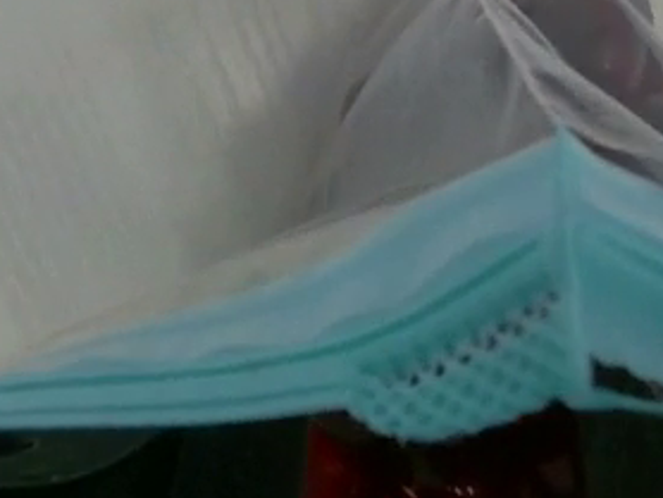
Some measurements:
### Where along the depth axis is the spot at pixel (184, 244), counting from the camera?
~7.3 in.

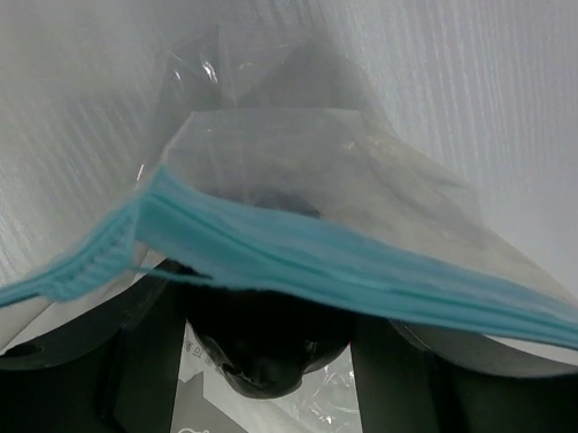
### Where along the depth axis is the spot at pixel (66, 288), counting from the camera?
~6.0 in.

